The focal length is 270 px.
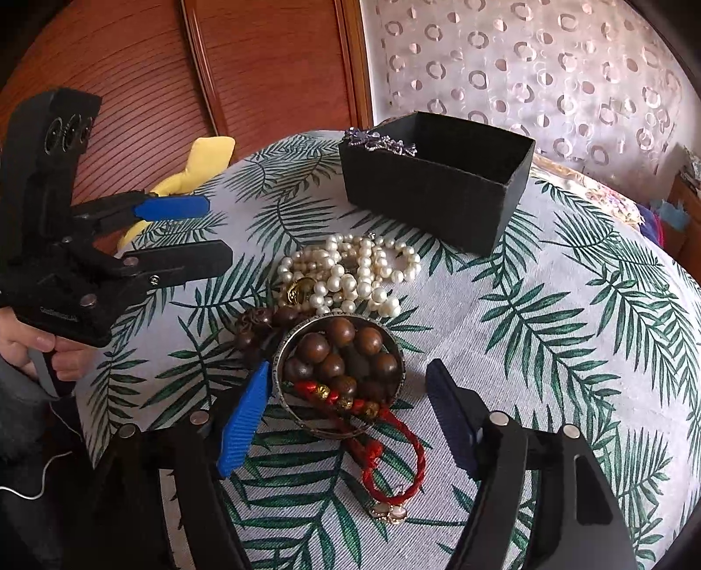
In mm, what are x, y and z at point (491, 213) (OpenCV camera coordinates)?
(83, -48, 137)

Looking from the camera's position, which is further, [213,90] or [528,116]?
[528,116]

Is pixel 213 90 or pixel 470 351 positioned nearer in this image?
pixel 470 351

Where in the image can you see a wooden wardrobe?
(175, 79)

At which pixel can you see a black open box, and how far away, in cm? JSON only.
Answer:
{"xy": [438, 184], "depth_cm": 15.0}

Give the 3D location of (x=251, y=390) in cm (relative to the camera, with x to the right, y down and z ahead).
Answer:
(-3.6, 3.5, 9.0)

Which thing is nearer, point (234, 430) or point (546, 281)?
point (234, 430)

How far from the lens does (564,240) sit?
16.5cm

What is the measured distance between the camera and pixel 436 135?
0.762ft

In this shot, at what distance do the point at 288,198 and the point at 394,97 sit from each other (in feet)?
7.058

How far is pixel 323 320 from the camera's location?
0.123m

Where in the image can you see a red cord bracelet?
[394,456]

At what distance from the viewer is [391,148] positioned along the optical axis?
6.31 inches

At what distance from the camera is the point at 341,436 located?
107 millimetres

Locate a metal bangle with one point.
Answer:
[280,359]

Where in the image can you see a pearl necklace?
(359, 272)

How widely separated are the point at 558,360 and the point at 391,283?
0.360ft

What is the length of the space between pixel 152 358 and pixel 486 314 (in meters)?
0.218

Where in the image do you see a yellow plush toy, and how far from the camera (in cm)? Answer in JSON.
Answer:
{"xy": [197, 166], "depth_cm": 48.8}

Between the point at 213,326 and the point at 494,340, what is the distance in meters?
0.168

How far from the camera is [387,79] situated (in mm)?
1624

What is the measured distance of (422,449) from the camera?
91 mm

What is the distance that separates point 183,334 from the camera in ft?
0.518
